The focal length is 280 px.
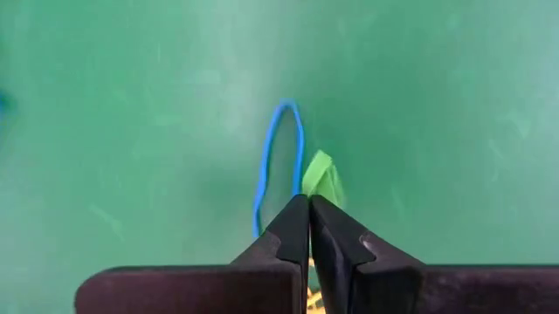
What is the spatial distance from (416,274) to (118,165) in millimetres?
151

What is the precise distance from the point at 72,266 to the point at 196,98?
0.378 feet

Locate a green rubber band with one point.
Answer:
(322, 178)

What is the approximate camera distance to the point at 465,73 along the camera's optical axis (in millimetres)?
134

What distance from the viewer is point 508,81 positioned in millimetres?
134

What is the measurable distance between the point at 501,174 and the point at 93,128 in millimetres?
207

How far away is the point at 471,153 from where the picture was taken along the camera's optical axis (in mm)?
138

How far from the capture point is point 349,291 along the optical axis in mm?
61

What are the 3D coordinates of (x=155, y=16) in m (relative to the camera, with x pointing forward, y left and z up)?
(0.138, 0.063, 0.071)

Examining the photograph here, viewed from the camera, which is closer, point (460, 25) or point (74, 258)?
point (460, 25)

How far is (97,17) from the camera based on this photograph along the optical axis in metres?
0.140

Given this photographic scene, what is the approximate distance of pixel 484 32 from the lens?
0.132m

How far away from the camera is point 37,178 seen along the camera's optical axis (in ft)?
0.491

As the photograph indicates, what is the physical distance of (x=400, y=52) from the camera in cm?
13.5

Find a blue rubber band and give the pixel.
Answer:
(279, 166)

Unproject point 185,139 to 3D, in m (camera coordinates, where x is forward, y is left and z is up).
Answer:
(0.144, 0.049, 0.010)

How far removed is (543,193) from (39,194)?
260mm
